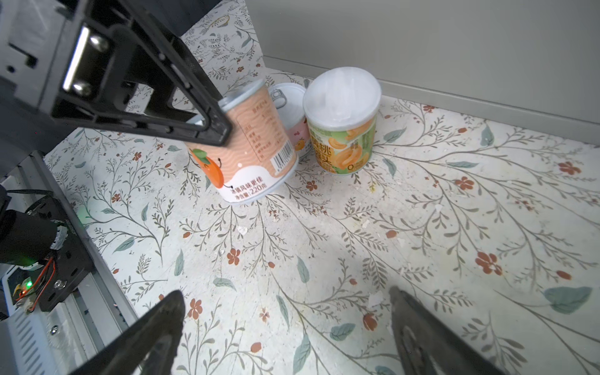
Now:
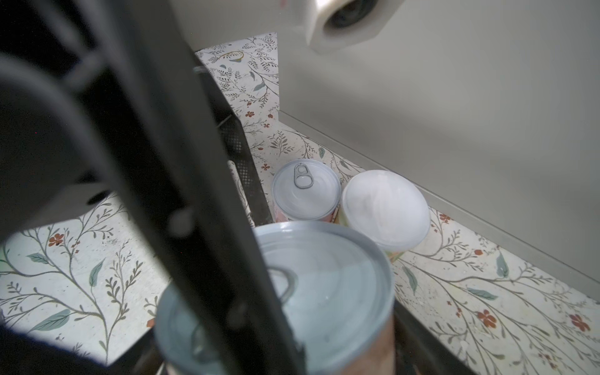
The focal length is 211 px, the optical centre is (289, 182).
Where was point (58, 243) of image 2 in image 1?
[117, 199]
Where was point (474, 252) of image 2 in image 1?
[458, 131]
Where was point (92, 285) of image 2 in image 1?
[144, 220]
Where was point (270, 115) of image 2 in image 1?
[258, 65]
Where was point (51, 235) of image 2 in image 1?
[112, 195]
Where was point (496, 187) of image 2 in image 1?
[463, 54]
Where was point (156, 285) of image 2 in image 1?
[185, 211]
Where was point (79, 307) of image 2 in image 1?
[139, 234]
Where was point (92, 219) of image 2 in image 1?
[135, 180]
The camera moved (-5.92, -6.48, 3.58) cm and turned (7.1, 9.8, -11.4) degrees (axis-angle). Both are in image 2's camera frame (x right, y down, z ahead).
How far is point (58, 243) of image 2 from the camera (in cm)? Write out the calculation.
Same point in image 1: (117, 199)
Lens distortion: small
With the camera's turn undone = (117, 199) rotated by (-7.1, -9.8, 11.4) degrees = (42, 186)
Disparity in y = 186 − 243 = -57 px
Pixels from centre = 186 − 182 = 4 px
Depth = (focal length × move down − pixels from centre × move ahead) ÷ disparity = (211 × (-6.48) − 4 × 3.58) ÷ (-57) = (-1367.28 − 14.32) ÷ (-57) = -1381.6 ÷ (-57) = 24.2 cm
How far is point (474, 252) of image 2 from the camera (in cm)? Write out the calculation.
Same point in image 1: (458, 131)
Lens distortion: small
With the camera's turn undone = (458, 131) rotated by (-7.1, -9.8, 11.4) degrees = (407, 189)
Disparity in x = 407 − 474 = -67 px
Pixels from centre = 407 − 289 = 118 px
Depth = (focal length × move right − pixels from centre × move ahead) ÷ disparity = (211 × (-5.92) − 118 × 3.58) ÷ (-67) = (-1249.12 − 422.44) ÷ (-67) = -1671.56 ÷ (-67) = 24.9 cm
